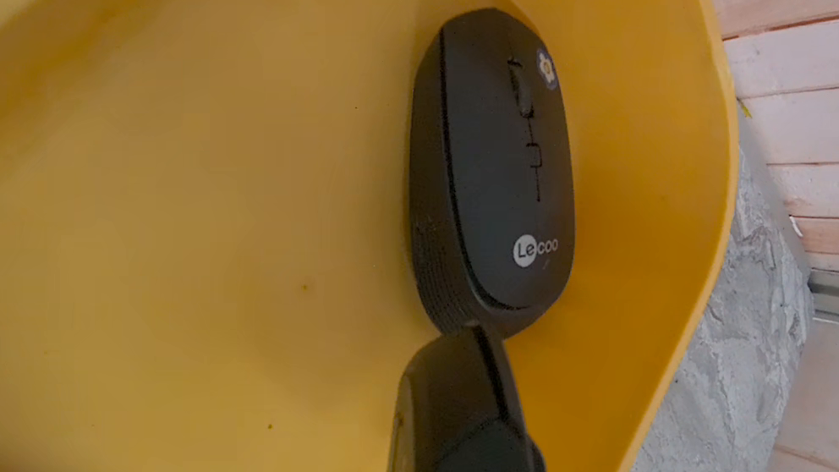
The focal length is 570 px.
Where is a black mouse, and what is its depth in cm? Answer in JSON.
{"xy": [493, 182], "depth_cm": 16.5}
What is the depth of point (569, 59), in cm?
18.9
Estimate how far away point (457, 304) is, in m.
0.171
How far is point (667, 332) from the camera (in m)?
0.188
